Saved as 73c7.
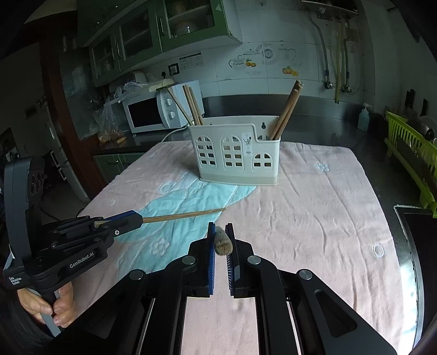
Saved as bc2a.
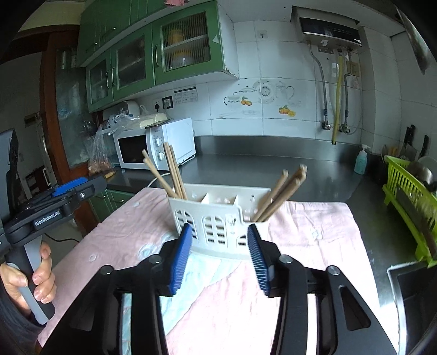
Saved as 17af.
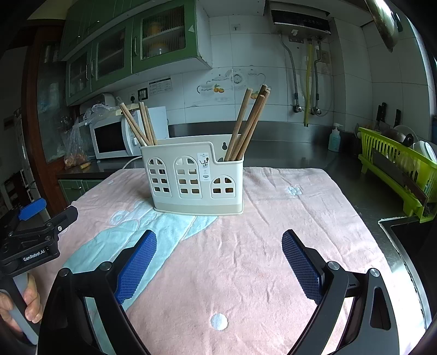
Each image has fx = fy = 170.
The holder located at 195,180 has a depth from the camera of 0.300 metres.
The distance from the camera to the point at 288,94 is 0.864 metres.
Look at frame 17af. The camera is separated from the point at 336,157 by 0.691 metres.
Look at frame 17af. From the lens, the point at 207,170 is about 0.288 metres away.
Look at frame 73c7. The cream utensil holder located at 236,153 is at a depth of 0.345 metres.
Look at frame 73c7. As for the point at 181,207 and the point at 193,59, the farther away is the point at 193,59.
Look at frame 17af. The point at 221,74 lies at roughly 0.880 metres from the camera.
